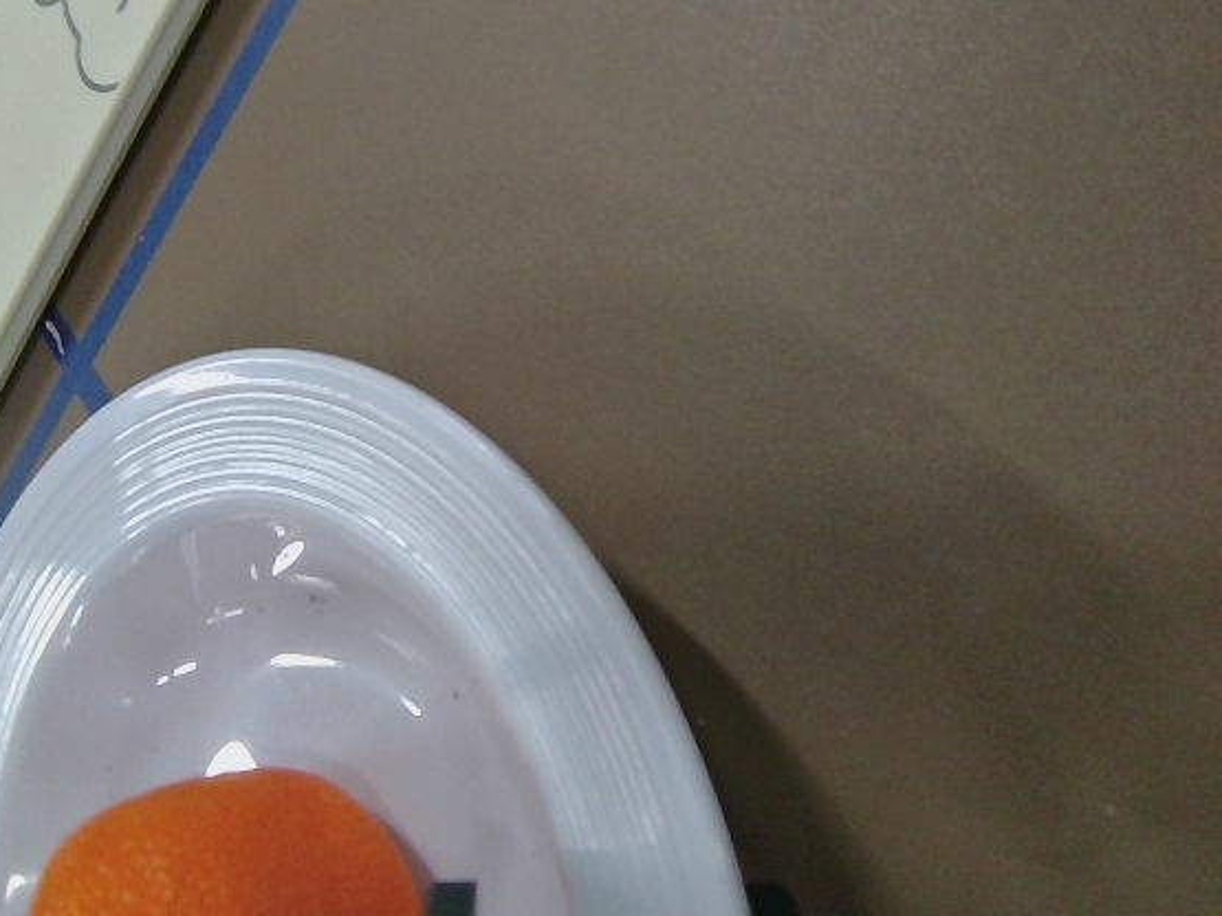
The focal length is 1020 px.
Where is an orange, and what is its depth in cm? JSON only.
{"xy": [260, 840], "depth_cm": 17.3}
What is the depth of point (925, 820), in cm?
14.9
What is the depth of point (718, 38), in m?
0.187
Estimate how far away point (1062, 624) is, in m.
0.143
